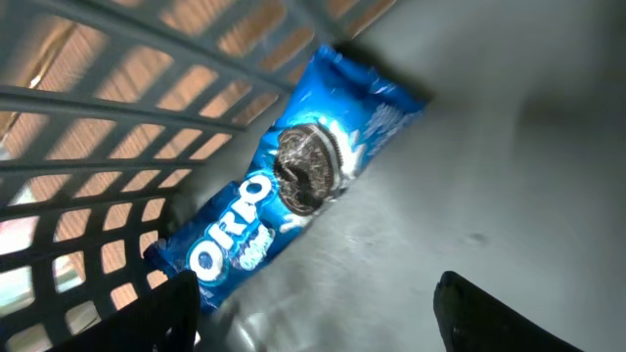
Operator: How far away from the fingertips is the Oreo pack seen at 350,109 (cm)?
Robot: 7.8
